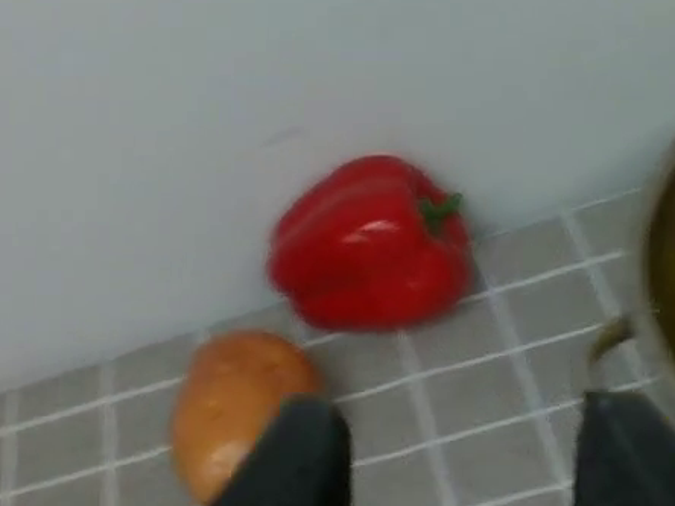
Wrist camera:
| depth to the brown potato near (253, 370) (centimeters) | 55.6 |
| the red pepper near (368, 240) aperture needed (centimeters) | 8.8 |
